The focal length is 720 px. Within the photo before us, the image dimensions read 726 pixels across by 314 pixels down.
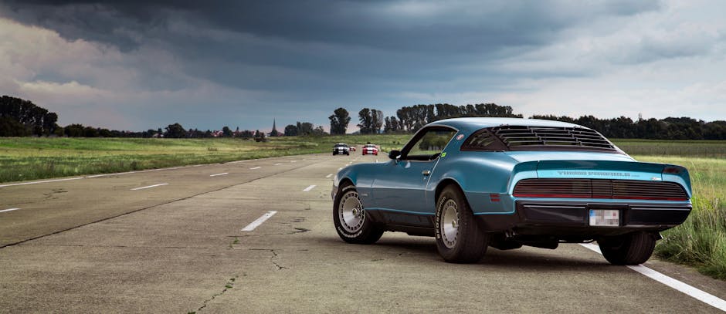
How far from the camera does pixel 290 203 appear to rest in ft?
51.5

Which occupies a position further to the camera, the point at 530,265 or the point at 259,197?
the point at 259,197

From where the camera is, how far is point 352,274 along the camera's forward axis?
22.5 feet

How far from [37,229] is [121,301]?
5543 millimetres

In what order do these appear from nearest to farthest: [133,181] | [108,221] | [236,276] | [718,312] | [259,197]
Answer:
1. [718,312]
2. [236,276]
3. [108,221]
4. [259,197]
5. [133,181]

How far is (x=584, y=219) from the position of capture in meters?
6.60

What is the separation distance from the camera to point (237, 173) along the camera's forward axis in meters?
29.0

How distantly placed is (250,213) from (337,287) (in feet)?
23.9

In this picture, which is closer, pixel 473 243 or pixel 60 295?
pixel 60 295

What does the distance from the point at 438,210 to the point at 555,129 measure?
5.06 feet

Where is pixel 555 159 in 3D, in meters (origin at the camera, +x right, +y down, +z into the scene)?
(1.82, 0.02, 6.78)

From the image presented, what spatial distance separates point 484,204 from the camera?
6891mm

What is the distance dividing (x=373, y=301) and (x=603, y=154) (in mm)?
3103

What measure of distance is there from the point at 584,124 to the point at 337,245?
346 cm

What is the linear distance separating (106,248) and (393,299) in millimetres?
4368

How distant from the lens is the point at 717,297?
603cm

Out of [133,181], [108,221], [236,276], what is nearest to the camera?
[236,276]

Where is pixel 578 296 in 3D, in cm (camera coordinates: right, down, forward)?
(178, 115, 590)

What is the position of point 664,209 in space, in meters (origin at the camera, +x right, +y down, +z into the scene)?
(2.90, 0.51, 6.90)

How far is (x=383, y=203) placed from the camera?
8688 mm

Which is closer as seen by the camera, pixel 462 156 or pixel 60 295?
pixel 60 295

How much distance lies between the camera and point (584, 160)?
22.0ft

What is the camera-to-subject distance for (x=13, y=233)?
9805 mm
